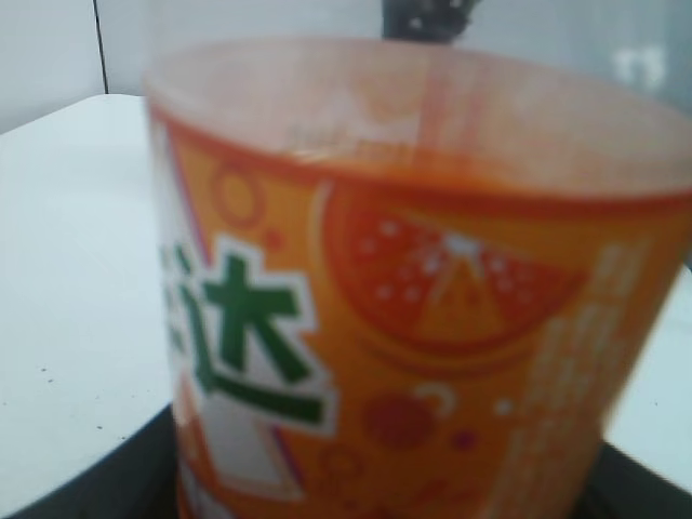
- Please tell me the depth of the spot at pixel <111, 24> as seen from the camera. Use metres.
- 0.624 metres
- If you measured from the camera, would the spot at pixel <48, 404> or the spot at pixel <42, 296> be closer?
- The spot at pixel <48, 404>
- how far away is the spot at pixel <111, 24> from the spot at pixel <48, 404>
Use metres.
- 0.542 metres
